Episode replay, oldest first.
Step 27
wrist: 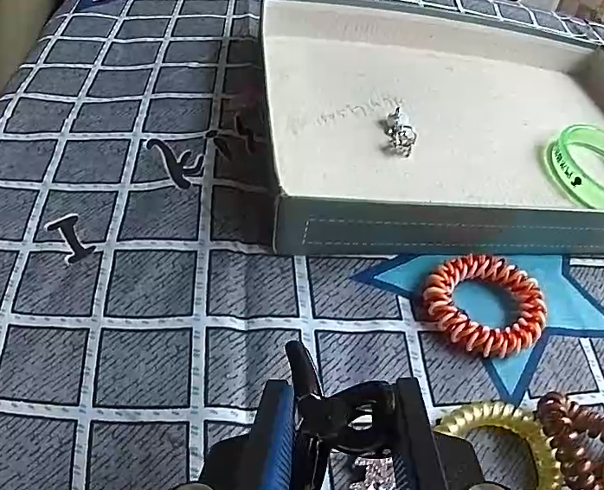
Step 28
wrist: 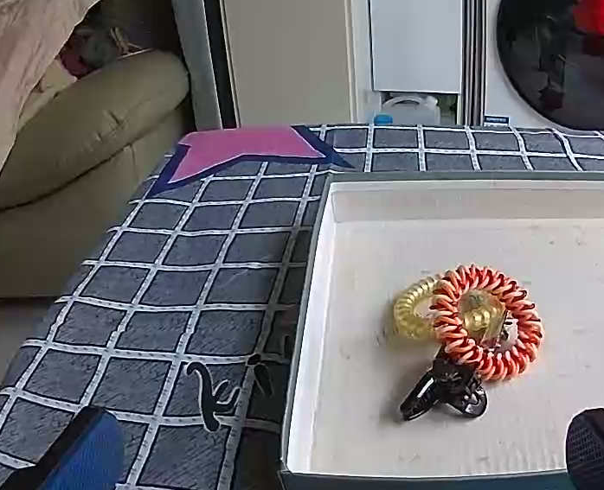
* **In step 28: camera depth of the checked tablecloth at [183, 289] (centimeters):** 31.7
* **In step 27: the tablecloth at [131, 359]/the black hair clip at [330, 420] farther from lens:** tablecloth
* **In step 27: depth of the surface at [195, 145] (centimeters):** 27.6
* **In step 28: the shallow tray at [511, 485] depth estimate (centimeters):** 15.3
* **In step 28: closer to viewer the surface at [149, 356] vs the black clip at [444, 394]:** black clip at [444, 394]
